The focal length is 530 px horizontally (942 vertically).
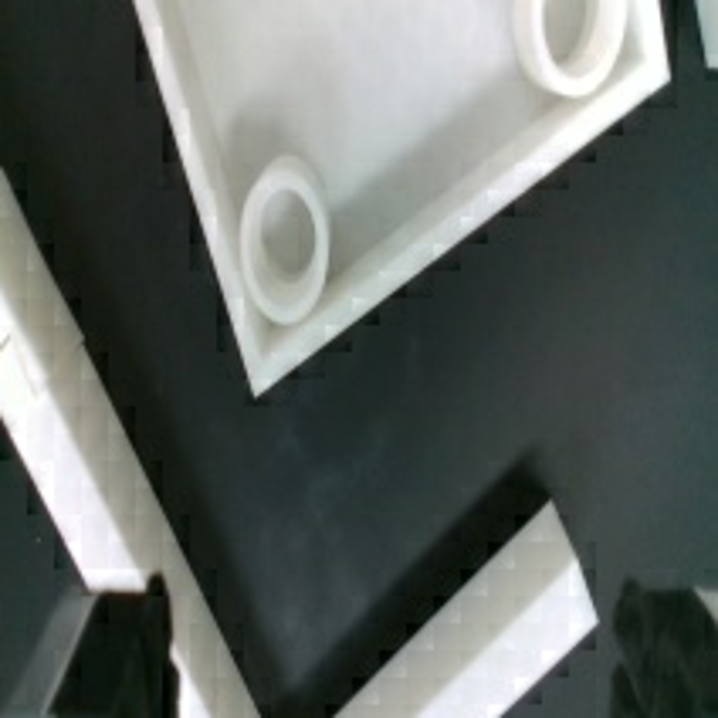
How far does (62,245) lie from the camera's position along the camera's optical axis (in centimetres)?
22.4

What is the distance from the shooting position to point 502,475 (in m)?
0.24

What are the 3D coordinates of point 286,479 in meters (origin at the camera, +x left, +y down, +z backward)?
(0.033, 0.031, -0.243)

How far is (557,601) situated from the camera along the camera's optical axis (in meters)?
0.23

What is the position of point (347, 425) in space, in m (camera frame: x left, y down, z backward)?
(0.005, 0.017, -0.239)

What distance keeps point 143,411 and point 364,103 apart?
122mm

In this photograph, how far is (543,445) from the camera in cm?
24.2

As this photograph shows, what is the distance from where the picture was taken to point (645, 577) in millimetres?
255

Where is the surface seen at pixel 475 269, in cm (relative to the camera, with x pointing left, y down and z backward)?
(-5.0, -2.2, -22.8)

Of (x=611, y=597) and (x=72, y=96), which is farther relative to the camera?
(x=611, y=597)

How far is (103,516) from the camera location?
21.7 cm

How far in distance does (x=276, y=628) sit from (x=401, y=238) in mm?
123

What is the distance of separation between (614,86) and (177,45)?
15.5 centimetres

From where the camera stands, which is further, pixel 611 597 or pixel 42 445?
pixel 611 597

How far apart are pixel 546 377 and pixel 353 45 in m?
0.12

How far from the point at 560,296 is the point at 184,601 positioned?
182 mm

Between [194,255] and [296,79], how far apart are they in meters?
0.06

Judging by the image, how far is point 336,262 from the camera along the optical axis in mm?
223

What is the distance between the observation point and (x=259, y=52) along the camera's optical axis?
8.22 inches

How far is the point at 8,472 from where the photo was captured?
24.0 centimetres
